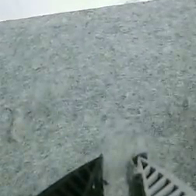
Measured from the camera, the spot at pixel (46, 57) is 14.8 inches away.
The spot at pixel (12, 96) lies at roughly 13.1 inches from the camera.
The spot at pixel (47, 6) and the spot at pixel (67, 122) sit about 8.2 inches from each other.
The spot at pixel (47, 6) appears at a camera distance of 17.7 inches.
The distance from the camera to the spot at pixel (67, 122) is 11.5 inches.
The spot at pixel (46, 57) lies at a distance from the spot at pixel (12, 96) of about 2.5 inches.
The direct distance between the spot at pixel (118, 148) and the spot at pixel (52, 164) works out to 2.0 inches.
